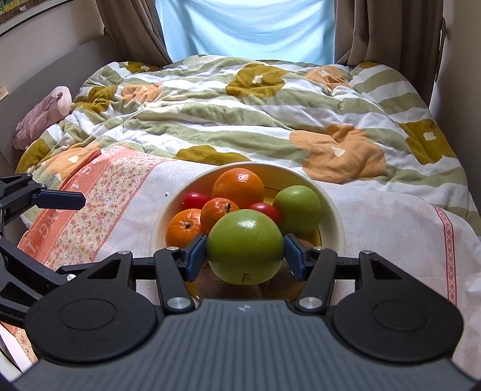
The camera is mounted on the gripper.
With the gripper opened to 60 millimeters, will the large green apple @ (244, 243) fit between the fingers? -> yep
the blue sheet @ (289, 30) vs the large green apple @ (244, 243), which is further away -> the blue sheet
